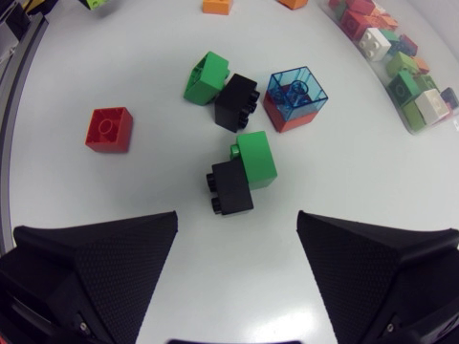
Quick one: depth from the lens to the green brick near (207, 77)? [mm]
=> 150 millimeters
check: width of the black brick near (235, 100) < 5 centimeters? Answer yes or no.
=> yes
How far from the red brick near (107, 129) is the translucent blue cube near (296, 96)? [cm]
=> 14.9 centimeters
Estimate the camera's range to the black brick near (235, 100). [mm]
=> 147 millimeters
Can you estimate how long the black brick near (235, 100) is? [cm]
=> 4.2 centimeters
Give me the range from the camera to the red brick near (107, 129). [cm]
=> 15.2 centimeters
